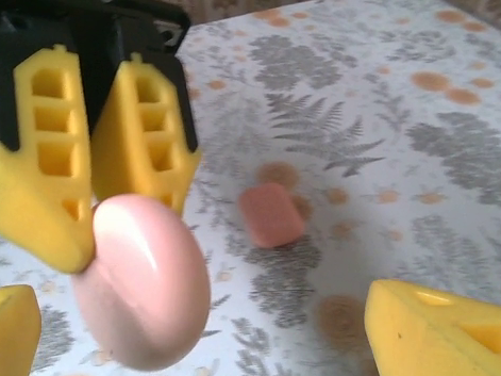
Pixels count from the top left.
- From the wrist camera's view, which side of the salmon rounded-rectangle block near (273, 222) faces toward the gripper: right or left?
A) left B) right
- A
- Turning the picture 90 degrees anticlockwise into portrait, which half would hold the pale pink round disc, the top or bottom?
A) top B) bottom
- B
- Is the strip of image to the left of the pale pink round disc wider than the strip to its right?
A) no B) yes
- A
